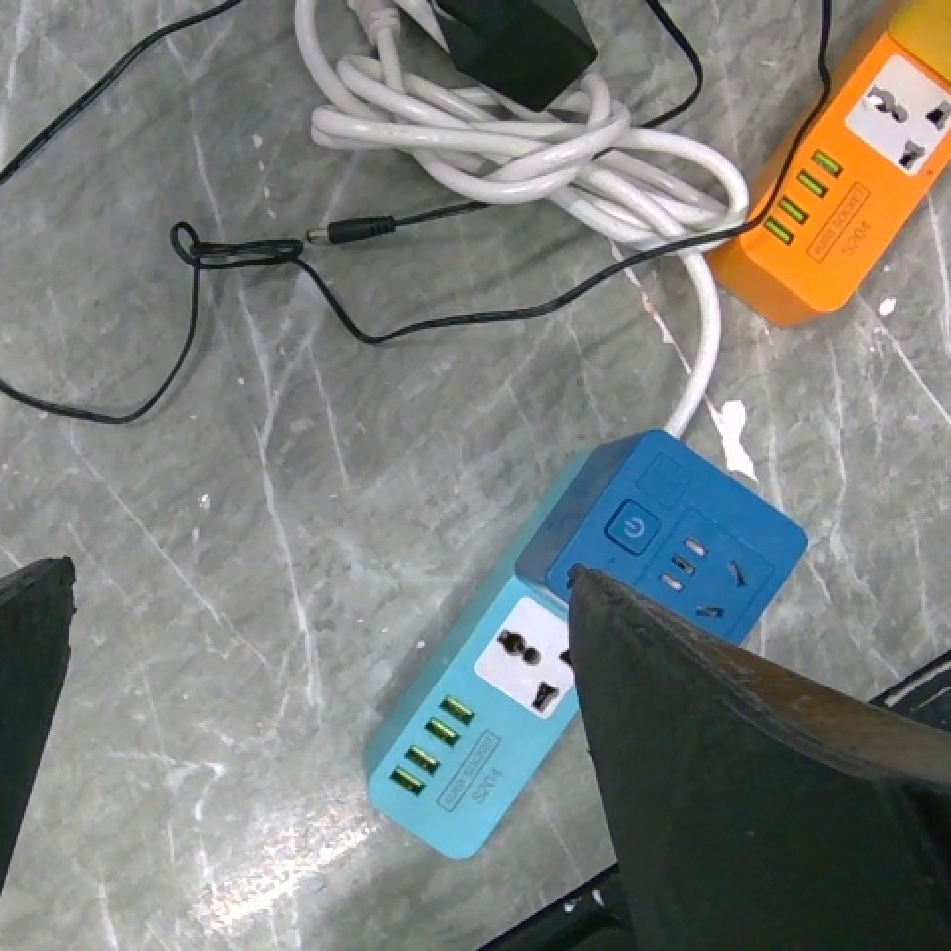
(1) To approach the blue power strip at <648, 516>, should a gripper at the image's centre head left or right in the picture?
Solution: right
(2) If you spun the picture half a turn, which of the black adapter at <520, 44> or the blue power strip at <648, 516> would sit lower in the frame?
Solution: the black adapter
